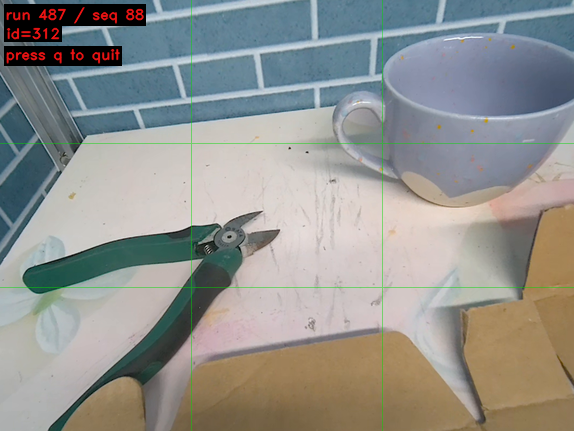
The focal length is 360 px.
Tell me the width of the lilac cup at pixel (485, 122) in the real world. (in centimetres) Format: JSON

{"result_cm": 11.8}

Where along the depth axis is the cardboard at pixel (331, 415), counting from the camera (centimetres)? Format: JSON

{"result_cm": 18.2}

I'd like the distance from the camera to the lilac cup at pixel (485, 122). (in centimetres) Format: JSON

{"result_cm": 20.0}

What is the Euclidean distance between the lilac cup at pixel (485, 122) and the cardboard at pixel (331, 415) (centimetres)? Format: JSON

{"result_cm": 16.8}

